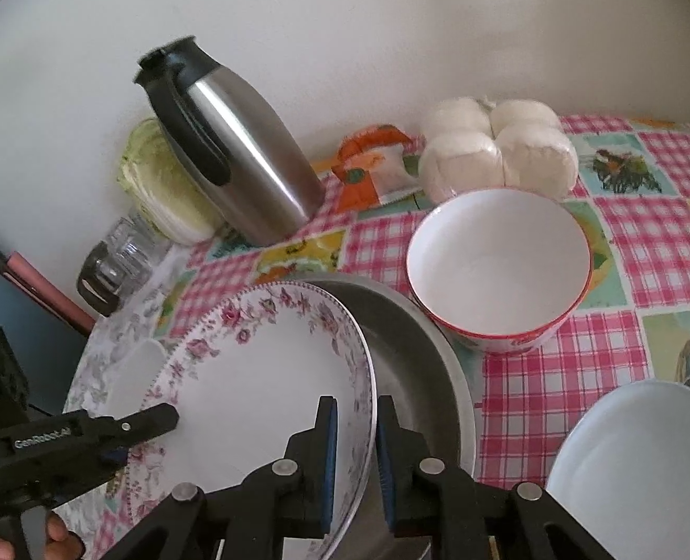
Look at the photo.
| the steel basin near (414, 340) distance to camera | 170 mm |
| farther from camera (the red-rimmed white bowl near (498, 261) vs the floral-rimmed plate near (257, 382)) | The red-rimmed white bowl |
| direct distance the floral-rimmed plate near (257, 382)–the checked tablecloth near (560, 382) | 190 mm |
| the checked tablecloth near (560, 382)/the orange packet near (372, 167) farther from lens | The orange packet |
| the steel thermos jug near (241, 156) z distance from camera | 308 mm |
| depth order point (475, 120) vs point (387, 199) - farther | Point (387, 199) |
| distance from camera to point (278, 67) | 386 mm |
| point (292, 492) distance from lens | 67 mm |
